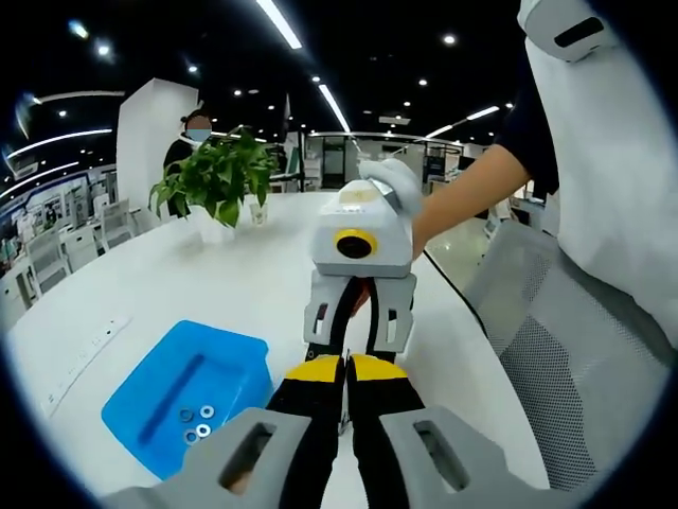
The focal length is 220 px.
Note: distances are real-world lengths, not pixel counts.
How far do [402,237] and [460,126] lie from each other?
20.685 ft

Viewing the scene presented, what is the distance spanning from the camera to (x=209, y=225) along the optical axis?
1.948ft

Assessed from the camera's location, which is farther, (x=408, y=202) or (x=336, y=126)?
(x=336, y=126)

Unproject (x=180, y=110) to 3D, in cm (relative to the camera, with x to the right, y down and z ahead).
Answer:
(-241.0, -214.1, 211.2)

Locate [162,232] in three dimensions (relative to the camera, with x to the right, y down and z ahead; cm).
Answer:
(-80.2, -10.1, 75.0)

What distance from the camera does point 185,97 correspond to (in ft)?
6.906

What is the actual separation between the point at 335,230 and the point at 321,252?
25 millimetres

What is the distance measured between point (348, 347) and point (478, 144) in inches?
275.96

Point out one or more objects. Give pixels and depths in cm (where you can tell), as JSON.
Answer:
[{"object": "leafy green plant", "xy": [212, 180], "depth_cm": 47.8}, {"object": "chair", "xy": [552, 383]}]

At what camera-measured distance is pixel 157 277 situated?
39.1 centimetres

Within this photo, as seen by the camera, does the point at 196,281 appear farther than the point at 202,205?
No

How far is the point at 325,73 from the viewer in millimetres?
2964

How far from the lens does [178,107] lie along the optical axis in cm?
205.0

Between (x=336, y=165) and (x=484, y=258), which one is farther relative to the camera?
(x=336, y=165)

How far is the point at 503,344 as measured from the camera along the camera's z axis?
24.6 cm

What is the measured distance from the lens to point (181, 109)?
83.67 inches

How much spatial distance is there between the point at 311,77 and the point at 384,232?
171.36 inches

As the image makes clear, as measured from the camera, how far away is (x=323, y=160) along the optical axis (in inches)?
207.19
